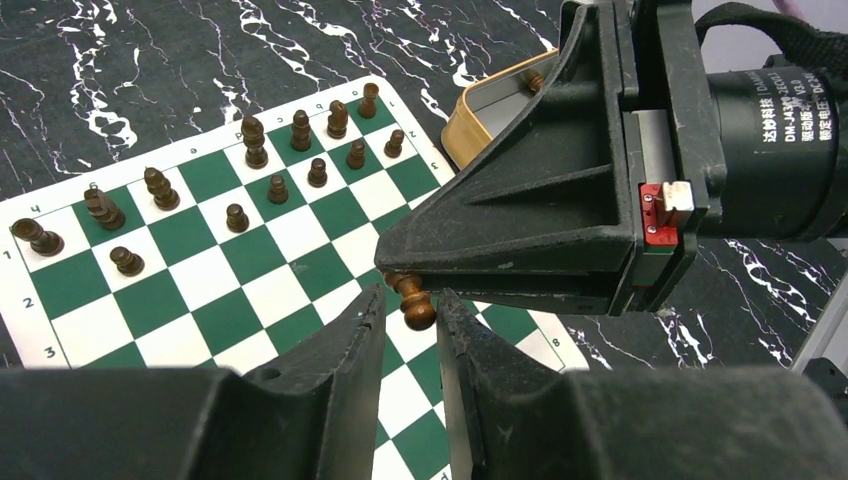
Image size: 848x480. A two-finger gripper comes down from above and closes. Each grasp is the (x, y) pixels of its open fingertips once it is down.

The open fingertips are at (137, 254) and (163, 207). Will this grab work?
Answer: No

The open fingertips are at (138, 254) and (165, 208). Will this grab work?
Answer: No

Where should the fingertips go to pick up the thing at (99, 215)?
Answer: [[82, 214], [137, 218]]

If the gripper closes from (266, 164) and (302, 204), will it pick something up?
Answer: No

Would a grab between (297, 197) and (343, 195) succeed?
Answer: No

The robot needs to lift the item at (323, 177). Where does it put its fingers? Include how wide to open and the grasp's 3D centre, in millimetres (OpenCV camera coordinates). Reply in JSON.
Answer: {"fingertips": [[312, 204], [322, 152]], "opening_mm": 50, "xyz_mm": [-80, -54, 352]}

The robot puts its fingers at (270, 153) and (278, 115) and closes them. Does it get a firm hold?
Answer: No

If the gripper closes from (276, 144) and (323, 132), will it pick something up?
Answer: Yes

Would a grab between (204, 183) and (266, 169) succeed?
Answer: No

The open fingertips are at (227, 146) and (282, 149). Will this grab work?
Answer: Yes

